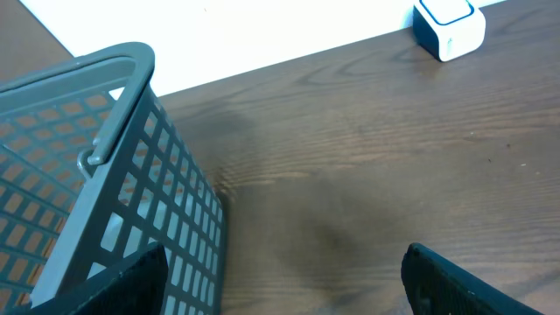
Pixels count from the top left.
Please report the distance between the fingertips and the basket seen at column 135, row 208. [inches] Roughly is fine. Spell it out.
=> seven inches
